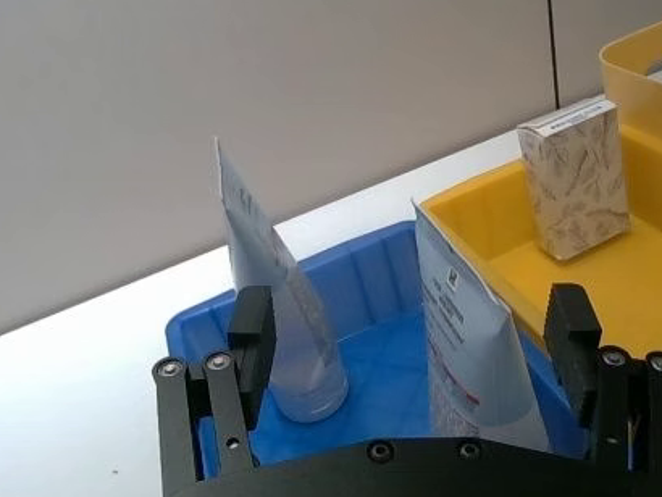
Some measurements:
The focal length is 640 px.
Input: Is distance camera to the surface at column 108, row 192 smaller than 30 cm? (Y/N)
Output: N
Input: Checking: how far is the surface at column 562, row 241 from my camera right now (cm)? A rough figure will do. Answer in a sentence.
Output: The depth of the surface at column 562, row 241 is 40 cm.
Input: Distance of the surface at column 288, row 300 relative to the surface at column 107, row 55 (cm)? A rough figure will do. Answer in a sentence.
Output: A string stretched from the surface at column 107, row 55 to the surface at column 288, row 300 would measure 24 cm.
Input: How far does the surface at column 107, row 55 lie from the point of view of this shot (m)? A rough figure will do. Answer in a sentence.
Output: Measured from the camera, the surface at column 107, row 55 is 0.43 m away.
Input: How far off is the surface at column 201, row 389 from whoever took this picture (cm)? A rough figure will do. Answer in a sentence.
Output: The z-distance from the camera to the surface at column 201, row 389 is 16 cm.
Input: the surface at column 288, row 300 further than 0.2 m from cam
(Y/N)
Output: Y
